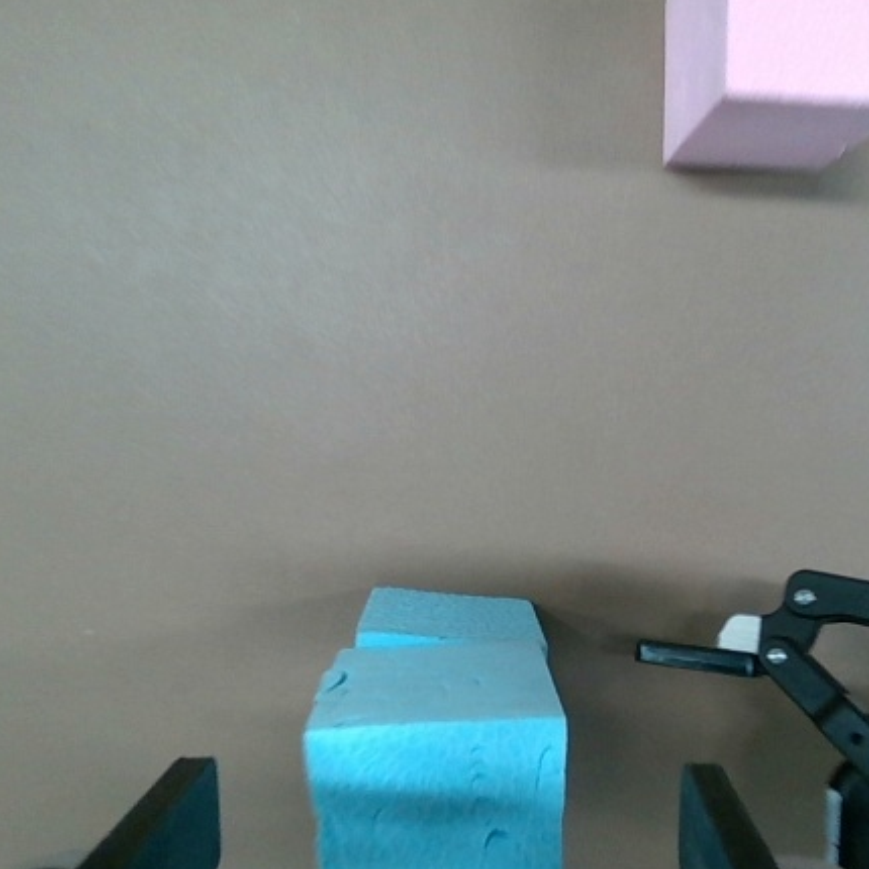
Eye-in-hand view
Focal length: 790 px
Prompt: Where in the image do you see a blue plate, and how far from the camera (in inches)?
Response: I can't answer that: there isn't a blue plate in the photo.

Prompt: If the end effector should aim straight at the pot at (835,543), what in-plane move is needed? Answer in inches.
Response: I don't see the pot anywhere in the frame.

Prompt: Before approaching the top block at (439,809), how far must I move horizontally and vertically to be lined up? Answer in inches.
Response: 0.1 inches to the left and 0.3 inches down in the gripper's frame.

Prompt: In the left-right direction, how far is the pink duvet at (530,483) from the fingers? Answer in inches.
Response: The camera can't see the pink duvet from here.

